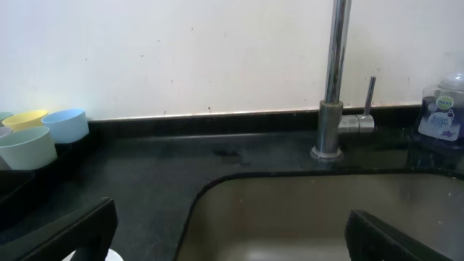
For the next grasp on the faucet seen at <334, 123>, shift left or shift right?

Right.

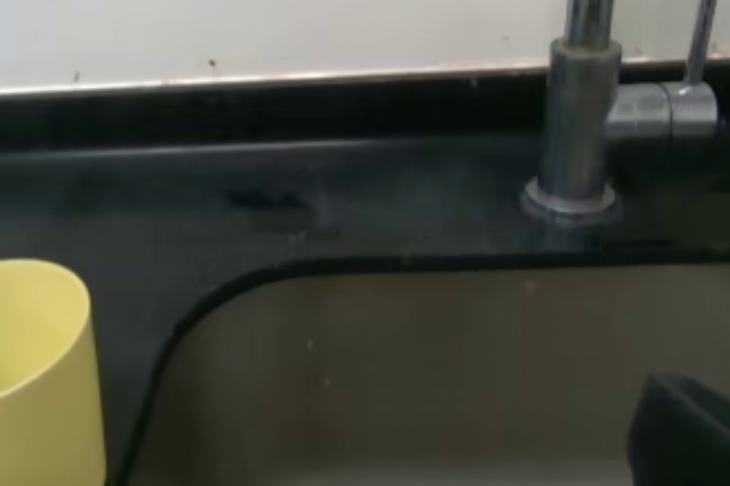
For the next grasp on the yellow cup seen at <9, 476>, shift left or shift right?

Left.

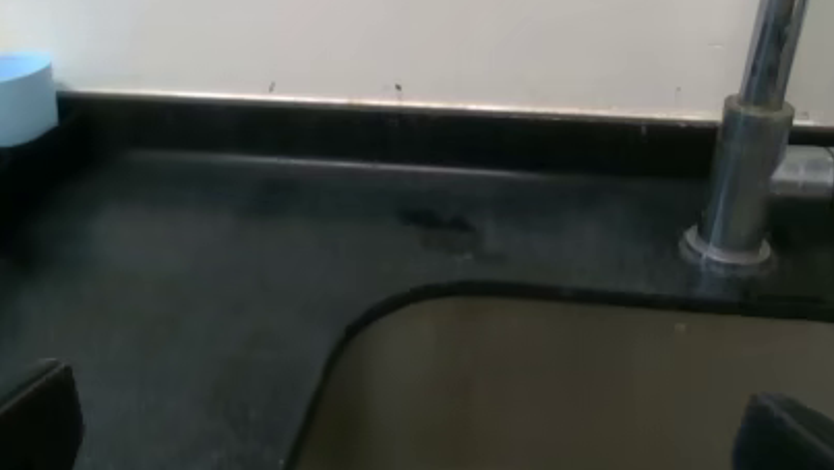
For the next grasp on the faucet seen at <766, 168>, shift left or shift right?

Right.

